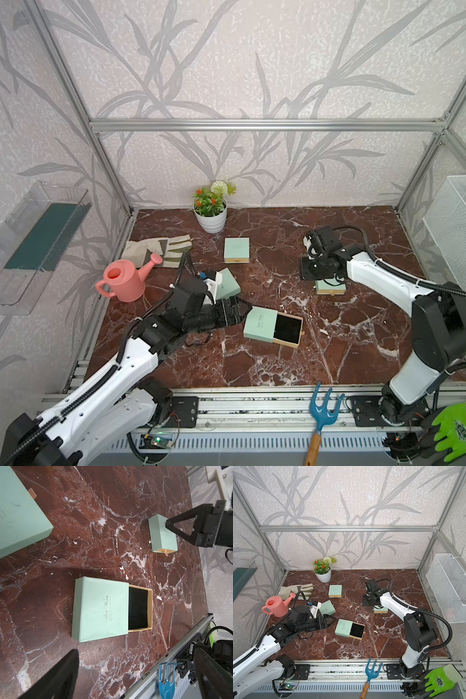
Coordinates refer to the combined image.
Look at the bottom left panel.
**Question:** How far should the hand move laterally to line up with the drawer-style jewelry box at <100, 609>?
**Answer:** My estimate is 2.3in left.

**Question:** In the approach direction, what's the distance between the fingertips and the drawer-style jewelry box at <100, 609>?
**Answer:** Looks like 4.3in.

